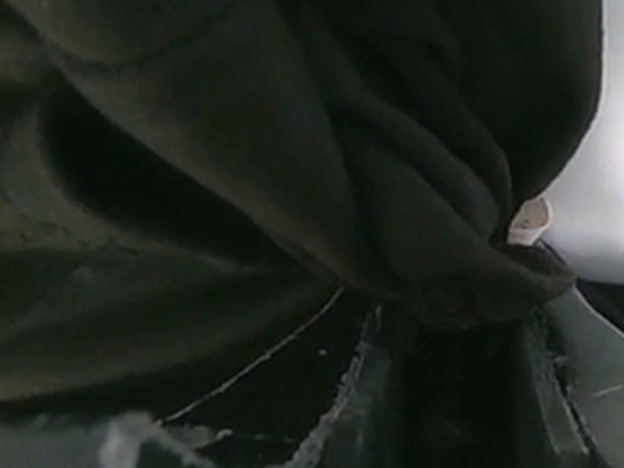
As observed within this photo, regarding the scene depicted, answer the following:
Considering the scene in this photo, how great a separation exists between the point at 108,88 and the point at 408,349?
0.043m

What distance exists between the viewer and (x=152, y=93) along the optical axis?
0.100m

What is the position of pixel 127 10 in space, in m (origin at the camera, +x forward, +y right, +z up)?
(0.095, -0.018, 0.022)

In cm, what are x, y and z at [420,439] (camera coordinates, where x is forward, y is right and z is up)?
(12.5, 1.4, -2.6)

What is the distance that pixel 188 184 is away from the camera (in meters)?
0.130

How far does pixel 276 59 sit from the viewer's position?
10.2 cm

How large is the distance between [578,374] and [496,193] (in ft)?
0.112

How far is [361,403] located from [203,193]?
54 mm

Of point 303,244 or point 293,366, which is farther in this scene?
point 303,244

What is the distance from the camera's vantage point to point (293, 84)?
4.10 inches

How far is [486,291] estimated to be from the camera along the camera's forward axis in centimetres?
11.5

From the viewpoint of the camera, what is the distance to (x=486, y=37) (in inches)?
4.37

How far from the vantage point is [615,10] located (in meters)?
0.110

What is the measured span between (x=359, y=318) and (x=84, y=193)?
0.039 m

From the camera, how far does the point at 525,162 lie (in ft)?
0.383

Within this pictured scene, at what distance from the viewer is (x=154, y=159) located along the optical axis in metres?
0.127

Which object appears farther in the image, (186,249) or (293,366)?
(186,249)

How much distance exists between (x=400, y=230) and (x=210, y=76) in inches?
1.16

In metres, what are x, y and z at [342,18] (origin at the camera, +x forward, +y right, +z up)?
(0.112, 0.004, 0.026)
